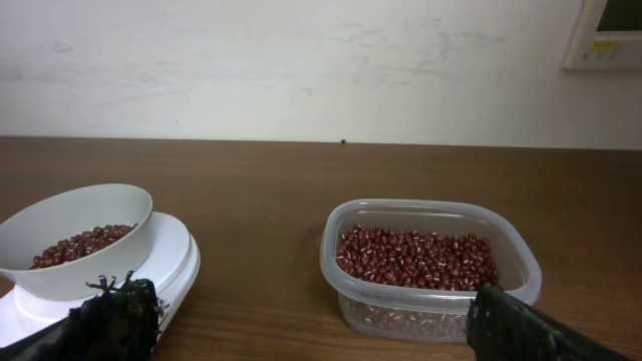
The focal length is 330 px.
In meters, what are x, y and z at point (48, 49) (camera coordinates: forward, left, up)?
(0.598, 0.500, 0.241)

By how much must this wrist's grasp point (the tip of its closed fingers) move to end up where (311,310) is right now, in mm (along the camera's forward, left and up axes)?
(201, 6, -84)

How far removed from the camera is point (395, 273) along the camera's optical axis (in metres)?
0.272

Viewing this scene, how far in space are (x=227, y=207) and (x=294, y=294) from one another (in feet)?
0.594

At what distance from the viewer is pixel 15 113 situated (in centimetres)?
66.6

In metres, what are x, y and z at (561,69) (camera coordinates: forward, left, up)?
(0.533, -0.402, 0.182)

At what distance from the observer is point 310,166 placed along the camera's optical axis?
54.4 cm

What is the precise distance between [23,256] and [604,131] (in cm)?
83.1

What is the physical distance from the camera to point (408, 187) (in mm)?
484

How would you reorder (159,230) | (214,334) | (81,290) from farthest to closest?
(159,230) → (214,334) → (81,290)

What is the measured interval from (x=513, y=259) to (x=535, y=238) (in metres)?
0.156

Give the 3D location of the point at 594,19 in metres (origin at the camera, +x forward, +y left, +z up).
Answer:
(0.487, -0.416, 0.242)

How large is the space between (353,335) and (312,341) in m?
0.035

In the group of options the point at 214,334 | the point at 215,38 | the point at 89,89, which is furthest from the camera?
the point at 89,89

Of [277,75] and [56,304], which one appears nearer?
[56,304]

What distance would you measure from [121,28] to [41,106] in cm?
26.0

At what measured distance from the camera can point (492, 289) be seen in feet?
0.286

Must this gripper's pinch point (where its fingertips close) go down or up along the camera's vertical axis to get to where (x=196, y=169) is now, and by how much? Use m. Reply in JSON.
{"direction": "up", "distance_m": 0.051}

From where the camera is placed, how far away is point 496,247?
11.16 inches

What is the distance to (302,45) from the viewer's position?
0.555 metres

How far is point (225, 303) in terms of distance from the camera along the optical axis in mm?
304

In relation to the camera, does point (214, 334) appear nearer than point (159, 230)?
Yes

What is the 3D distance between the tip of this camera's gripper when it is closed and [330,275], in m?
0.147

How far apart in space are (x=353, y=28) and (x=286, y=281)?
1.372ft

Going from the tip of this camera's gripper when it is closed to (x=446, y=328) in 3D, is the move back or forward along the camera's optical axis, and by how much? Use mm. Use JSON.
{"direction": "forward", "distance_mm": 152}

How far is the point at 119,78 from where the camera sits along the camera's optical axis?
2.008 ft

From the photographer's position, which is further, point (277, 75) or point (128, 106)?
point (128, 106)
